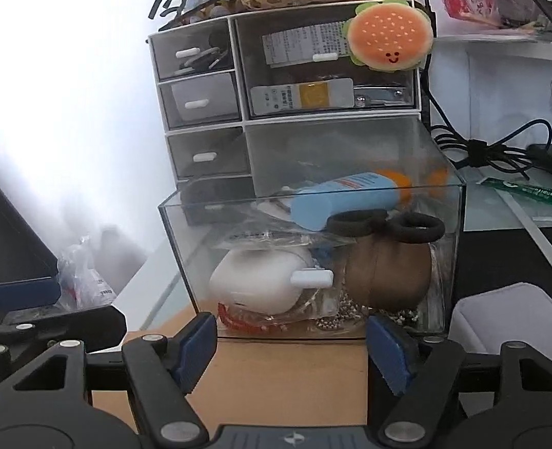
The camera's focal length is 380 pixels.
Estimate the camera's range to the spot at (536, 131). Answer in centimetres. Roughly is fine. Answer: 39 centimetres
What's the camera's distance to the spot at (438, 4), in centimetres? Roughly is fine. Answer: 35 centimetres
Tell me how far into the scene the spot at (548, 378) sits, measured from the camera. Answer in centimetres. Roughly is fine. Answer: 6 centimetres
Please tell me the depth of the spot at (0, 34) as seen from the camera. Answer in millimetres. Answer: 464 millimetres
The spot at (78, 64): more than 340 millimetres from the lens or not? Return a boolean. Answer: true
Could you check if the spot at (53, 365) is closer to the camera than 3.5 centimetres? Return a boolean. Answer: false
